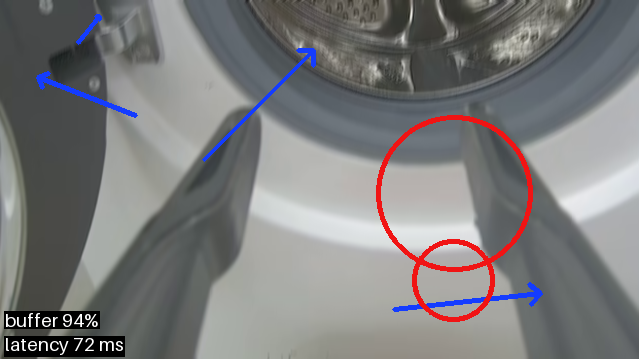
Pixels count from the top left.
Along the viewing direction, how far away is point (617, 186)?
398 mm
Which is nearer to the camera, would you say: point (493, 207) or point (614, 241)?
point (493, 207)
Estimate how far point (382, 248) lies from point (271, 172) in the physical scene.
117 mm
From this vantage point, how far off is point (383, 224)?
460 mm
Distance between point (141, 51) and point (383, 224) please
243 mm
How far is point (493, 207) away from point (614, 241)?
410 mm
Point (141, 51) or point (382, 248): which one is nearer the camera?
point (141, 51)
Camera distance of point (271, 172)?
438 mm
